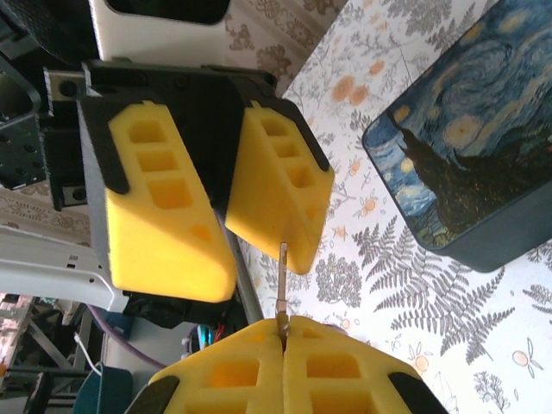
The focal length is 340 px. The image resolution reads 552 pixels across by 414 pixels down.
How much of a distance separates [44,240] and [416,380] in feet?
1.38

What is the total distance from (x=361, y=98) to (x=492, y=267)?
262 millimetres

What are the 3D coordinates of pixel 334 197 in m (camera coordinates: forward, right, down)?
(0.398, 0.066, -0.011)

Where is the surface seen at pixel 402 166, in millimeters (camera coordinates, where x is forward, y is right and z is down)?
(240, 89, -29)

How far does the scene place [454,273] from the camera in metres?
0.26

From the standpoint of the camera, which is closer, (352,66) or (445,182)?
(445,182)

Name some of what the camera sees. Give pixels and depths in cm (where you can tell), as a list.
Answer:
- blue tin (466, 147): 20.7 cm
- key (282, 276)

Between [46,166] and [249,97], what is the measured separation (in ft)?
0.27

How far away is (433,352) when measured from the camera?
9.90 inches

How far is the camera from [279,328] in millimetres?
83

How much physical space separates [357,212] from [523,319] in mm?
177

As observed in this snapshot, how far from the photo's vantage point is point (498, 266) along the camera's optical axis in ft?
0.77

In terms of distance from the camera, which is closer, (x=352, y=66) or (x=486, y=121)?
(x=486, y=121)

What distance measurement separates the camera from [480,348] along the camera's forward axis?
0.23 metres

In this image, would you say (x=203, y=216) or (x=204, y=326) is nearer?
(x=203, y=216)

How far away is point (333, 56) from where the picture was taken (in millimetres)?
510

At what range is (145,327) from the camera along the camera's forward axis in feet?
2.32

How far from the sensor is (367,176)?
368 mm
